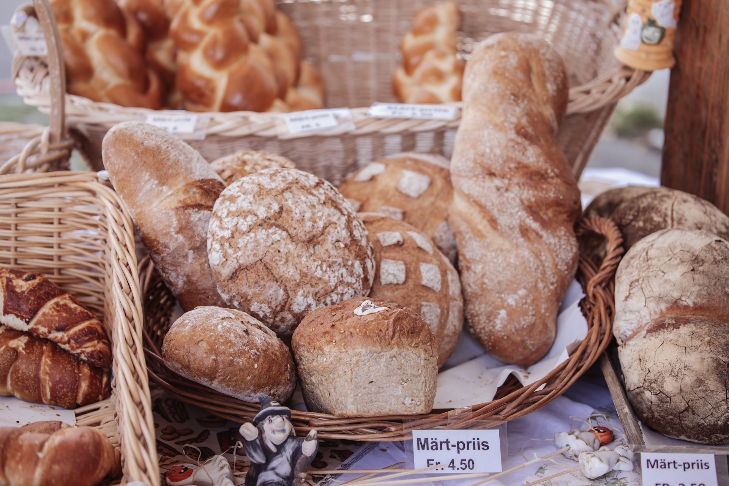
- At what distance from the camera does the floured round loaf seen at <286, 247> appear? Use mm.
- 710 mm
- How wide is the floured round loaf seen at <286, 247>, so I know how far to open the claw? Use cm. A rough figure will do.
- 18 cm
